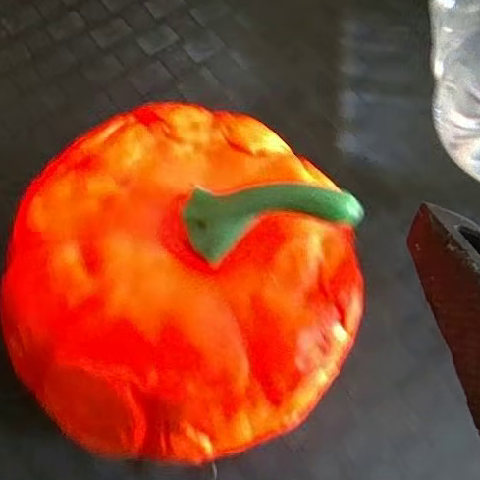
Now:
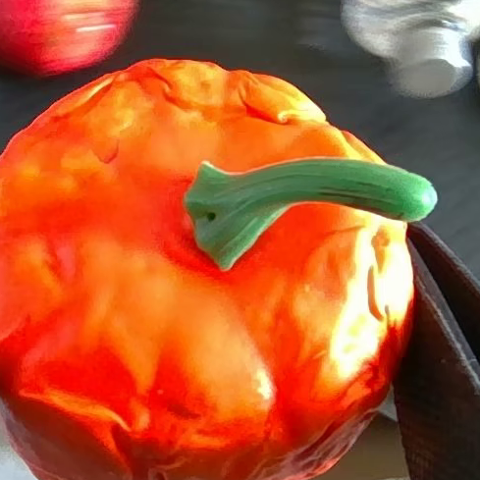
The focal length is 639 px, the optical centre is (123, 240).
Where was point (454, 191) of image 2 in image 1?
out of view
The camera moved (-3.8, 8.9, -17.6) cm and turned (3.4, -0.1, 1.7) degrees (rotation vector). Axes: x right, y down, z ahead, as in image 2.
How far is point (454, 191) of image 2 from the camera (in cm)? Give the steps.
Same point in image 1: out of view, so can't triangulate
Depth: about 32.2 cm
